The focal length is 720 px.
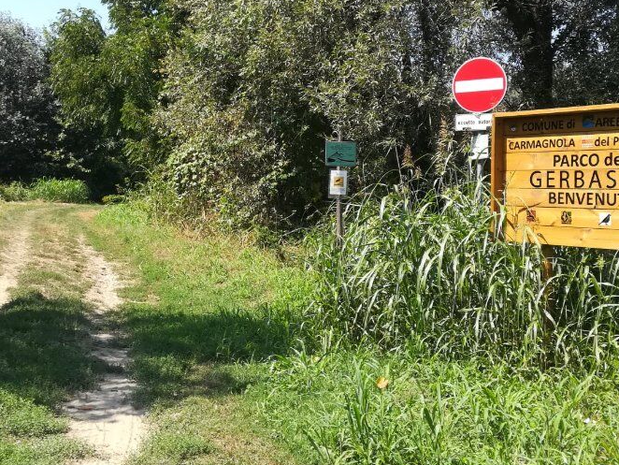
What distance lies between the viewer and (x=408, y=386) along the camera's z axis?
5.30m

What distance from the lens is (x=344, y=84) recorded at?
34.7 feet

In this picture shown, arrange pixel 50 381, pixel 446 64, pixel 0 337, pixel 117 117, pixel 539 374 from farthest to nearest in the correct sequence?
pixel 117 117, pixel 446 64, pixel 0 337, pixel 50 381, pixel 539 374

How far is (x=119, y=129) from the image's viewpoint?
28478 mm

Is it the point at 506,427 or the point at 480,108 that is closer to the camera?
the point at 506,427

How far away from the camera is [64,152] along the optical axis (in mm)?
34128

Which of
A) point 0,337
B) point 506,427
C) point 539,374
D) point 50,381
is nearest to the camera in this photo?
point 506,427

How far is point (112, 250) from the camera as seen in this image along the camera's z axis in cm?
1474

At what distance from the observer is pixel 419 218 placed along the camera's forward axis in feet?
21.0

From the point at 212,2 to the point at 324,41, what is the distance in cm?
304

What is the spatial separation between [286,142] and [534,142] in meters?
8.09

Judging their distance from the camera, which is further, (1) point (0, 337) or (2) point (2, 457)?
(1) point (0, 337)

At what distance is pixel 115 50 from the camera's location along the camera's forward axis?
24841mm

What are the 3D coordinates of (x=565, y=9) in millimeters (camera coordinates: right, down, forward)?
(4019, -3509, 11184)

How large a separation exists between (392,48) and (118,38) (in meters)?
17.3

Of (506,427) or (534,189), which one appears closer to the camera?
(506,427)

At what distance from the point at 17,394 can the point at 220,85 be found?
9307 millimetres

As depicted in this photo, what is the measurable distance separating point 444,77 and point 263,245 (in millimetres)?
4310

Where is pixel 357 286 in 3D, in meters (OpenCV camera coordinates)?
(0.42, 0.47, 6.52)

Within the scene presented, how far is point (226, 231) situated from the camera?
14.0 metres

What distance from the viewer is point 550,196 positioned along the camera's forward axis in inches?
224

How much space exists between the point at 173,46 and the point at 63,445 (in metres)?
13.9

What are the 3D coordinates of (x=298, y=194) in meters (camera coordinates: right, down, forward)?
(-0.22, -0.78, 14.34)
